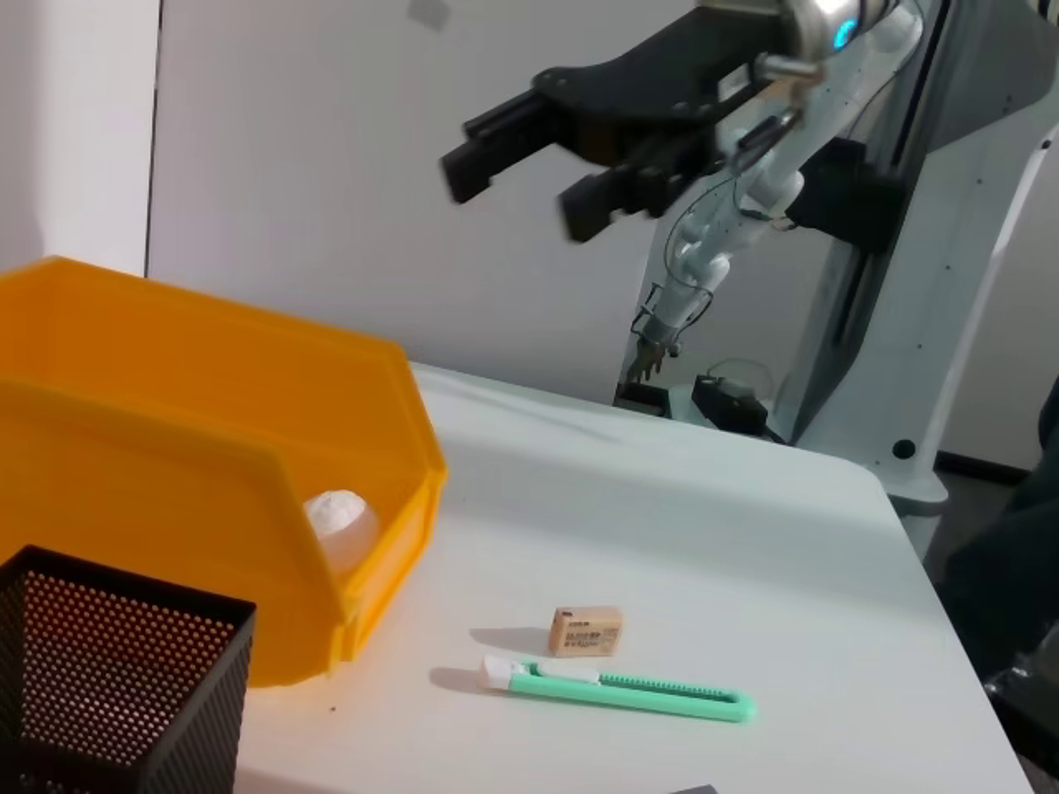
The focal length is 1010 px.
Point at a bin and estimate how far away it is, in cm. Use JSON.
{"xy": [199, 382], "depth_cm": 50.5}
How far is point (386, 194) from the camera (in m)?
0.802
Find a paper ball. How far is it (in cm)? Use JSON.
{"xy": [338, 518], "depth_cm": 46.6}
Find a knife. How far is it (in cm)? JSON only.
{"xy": [622, 692], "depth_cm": 44.9}
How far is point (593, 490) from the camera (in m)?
0.652
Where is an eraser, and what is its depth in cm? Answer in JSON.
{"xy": [588, 631], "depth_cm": 47.7}
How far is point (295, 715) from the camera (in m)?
0.409
